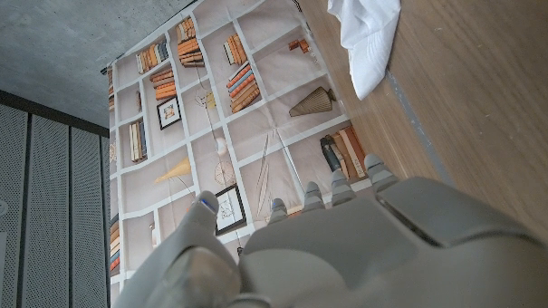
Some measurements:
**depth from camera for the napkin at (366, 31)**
Looks like 310 millimetres.

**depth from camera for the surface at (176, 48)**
Looks like 815 millimetres.

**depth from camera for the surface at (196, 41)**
Looks like 791 millimetres.

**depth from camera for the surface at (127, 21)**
Looks like 946 millimetres.

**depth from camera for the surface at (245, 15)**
Looks like 757 millimetres.

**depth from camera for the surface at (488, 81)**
Looks like 160 millimetres.

